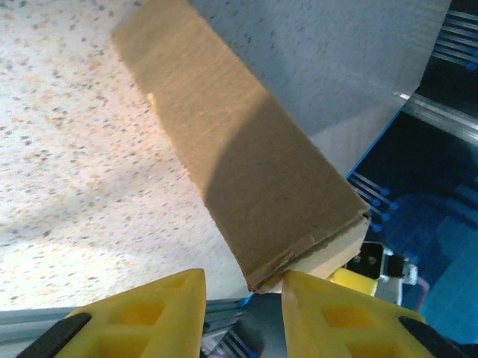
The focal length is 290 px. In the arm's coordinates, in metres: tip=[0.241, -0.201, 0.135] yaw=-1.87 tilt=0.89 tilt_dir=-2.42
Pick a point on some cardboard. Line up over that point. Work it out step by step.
Cardboard: pixel (286, 212)
Spot straight below the gripper: (242, 285)
Offset right in the image ~ 0.024 m
Offset up in the image ~ 0.013 m
Image right, in the arm's axes = (cos(yaw), sin(yaw)) = (cos(-1.87), sin(-1.87)) = (-0.295, -0.956)
Image up, in the arm's axes = (-sin(yaw), cos(yaw)) = (0.956, -0.295)
Move = offset right * image right + offset up * image up = 0.024 * (-0.295, -0.956) + 0.013 * (0.956, -0.295) = (0.005, -0.027) m
New position = tip + move = (0.241, -0.201) + (0.005, -0.027) = (0.246, -0.228) m
Distance to move = sqrt(0.005**2 + (-0.027)**2) = 0.027 m
Lined up before the move (within 0.02 m)? 0.027 >= 0.02, so no
